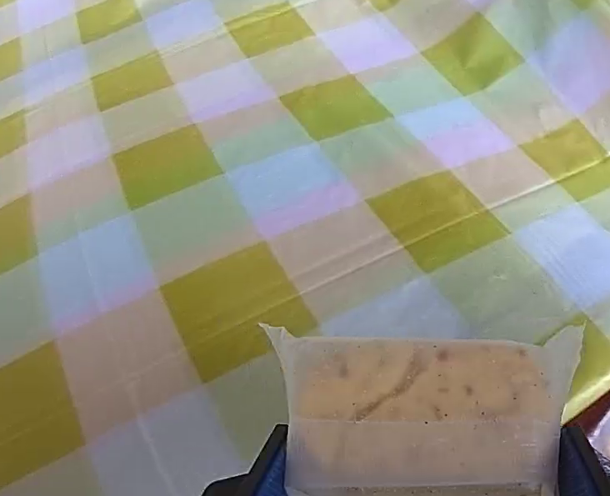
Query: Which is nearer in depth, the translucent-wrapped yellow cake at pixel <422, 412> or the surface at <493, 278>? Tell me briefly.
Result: Going with the translucent-wrapped yellow cake at pixel <422, 412>.
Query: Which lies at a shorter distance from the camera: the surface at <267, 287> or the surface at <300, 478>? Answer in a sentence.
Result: The surface at <300, 478> is closer.
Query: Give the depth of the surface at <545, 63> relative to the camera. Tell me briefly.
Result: About 31.6 cm from the camera.
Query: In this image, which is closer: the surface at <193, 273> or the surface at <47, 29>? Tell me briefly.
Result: The surface at <193, 273>, it seems.
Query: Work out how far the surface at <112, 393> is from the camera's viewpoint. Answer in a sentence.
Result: That's 20.1 cm.
